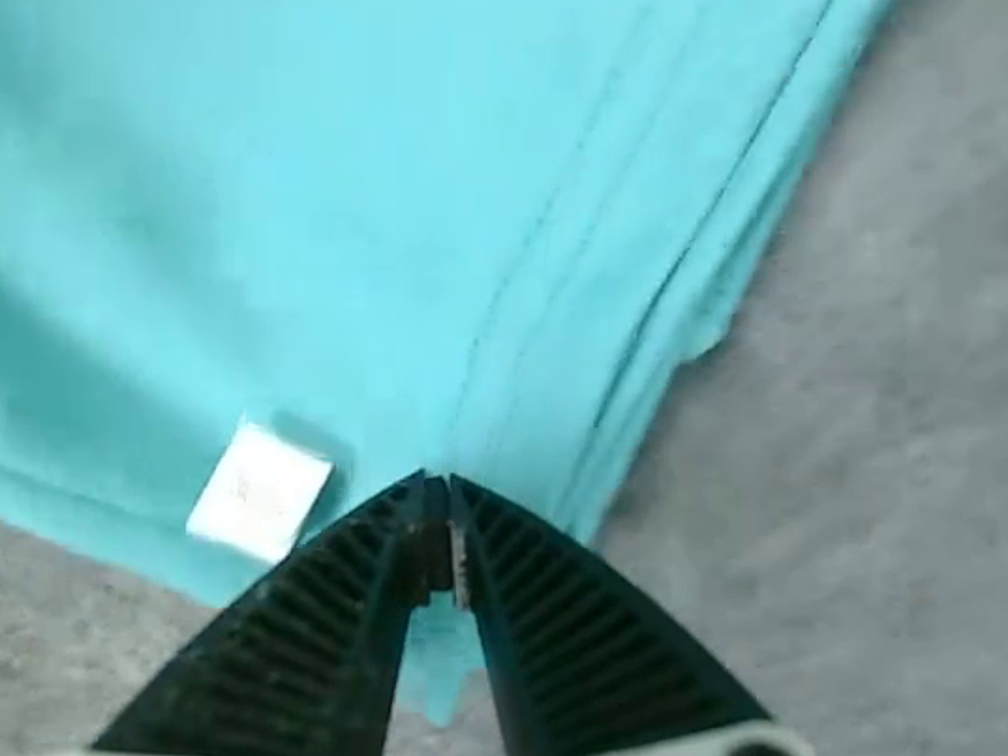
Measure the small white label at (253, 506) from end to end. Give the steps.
Real span ≈ 2.1 cm
Edges: (234, 544), (287, 443)
Apparent span = √((287 − 234)² + (544 − 443)²) = 114 px
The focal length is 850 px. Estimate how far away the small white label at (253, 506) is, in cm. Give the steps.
Distance = focal length × real span / apparent span = 850 × 2.1 / 114 = 15.7 cm
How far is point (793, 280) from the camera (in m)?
0.142
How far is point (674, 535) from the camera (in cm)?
15.8
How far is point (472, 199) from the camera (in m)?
0.135
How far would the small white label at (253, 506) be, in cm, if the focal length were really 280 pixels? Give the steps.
Distance = focal length × real span / apparent span = 280 × 2.1 / 114 = 5.2 cm
